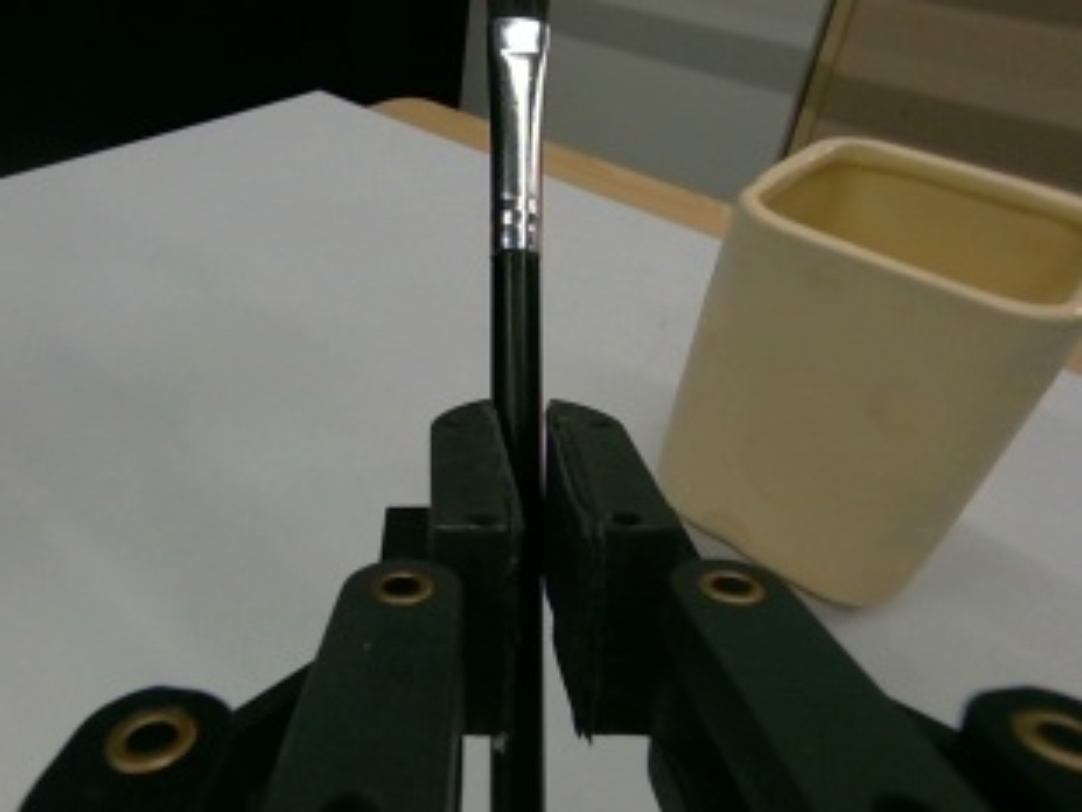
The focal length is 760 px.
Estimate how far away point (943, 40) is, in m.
1.155
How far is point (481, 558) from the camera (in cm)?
7.3
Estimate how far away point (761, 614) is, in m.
0.065
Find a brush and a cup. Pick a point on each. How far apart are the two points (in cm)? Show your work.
Brush: pixel (516, 264), depth ≈ 9.3 cm
Cup: pixel (887, 358), depth ≈ 17.7 cm
Offset across the image ≈ 9.4 cm
Depth offset = 17.7 − 9.3 = 8.4 cm
Distance = √(offset across the image² + depth offset²) = √(9.4² + 8.4²) = 12.6 cm
